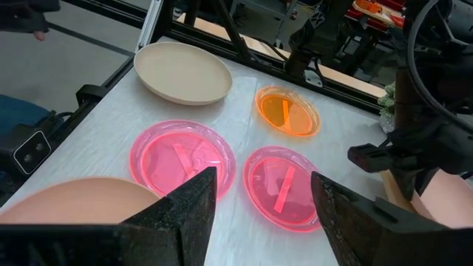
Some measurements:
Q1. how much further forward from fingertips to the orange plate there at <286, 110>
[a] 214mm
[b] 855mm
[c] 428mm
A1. c

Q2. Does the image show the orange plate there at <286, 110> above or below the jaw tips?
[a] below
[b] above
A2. b

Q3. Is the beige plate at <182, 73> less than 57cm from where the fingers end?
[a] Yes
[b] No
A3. a

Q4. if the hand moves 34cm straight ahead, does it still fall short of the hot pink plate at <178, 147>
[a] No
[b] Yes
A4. a

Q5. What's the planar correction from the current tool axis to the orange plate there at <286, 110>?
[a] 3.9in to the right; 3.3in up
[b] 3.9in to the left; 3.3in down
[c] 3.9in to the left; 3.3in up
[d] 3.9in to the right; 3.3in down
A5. d

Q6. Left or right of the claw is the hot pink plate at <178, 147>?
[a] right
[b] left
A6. b

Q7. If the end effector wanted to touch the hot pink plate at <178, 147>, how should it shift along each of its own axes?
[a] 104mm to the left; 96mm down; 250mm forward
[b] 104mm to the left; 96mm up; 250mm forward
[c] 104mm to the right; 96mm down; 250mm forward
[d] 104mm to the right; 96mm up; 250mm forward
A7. a

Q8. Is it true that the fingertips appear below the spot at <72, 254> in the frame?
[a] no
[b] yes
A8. a

